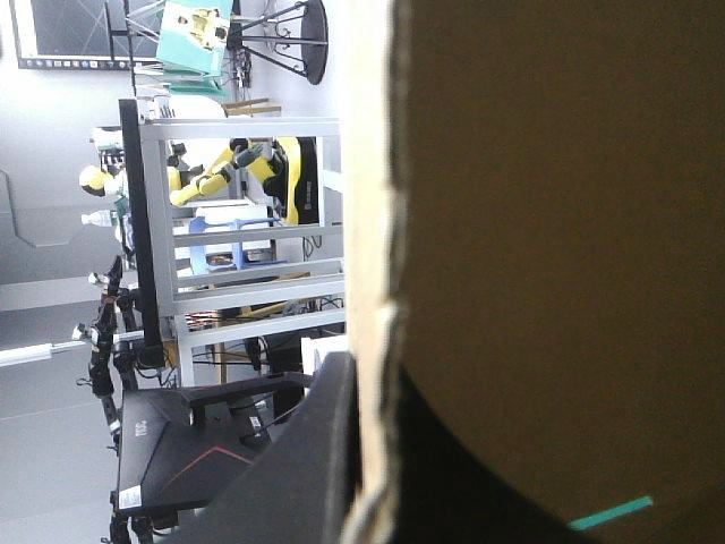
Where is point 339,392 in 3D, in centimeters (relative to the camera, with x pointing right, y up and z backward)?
(-0.3, -2.5, -9.6)

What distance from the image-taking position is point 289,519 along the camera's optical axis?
0.203 feet

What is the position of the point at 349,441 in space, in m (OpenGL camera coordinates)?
(-0.001, -0.030, -0.085)

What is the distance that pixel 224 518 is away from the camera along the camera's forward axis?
0.205ft

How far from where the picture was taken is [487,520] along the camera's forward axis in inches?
2.40

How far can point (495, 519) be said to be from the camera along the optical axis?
0.061 meters

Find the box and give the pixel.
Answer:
[543, 227]

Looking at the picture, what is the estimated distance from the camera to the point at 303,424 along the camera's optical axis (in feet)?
0.283

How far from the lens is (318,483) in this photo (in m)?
0.070

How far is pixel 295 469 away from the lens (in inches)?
2.91

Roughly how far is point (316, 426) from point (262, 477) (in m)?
0.015

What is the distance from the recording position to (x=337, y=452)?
7.8 centimetres
